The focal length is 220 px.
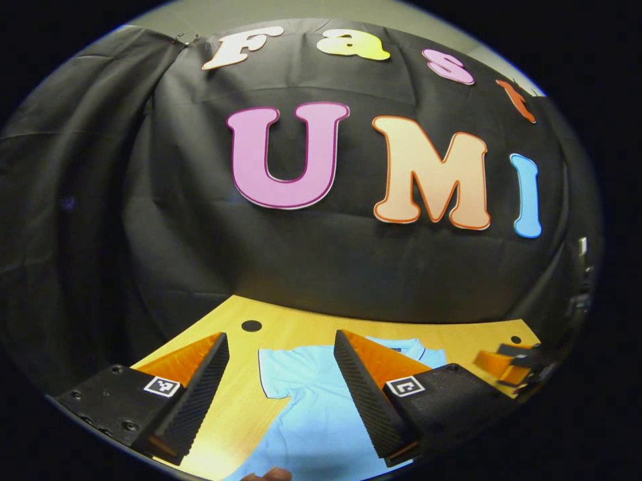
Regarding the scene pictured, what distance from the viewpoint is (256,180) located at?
476 mm

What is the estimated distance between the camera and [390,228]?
1.554 ft

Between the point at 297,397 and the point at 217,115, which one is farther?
the point at 217,115

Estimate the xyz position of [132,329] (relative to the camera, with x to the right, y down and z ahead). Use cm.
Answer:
(-71.7, 40.4, 51.8)

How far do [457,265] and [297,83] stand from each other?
66.6 centimetres

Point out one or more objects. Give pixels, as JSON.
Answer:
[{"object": "table", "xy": [231, 415]}, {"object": "shirt", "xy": [319, 415]}]

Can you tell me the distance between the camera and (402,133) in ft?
1.352

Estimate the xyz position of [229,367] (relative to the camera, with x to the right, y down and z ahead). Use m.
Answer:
(-0.171, 0.290, 0.327)

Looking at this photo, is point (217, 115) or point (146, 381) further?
point (217, 115)

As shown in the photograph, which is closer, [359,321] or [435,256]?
[435,256]

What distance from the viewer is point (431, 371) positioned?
0.243 feet

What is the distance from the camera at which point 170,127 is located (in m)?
0.448

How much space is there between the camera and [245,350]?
388 mm

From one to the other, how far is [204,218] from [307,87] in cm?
49.6

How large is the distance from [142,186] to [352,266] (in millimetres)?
705

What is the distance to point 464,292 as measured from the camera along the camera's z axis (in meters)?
0.472

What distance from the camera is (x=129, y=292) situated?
52.0 cm

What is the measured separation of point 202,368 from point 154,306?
2.476 feet
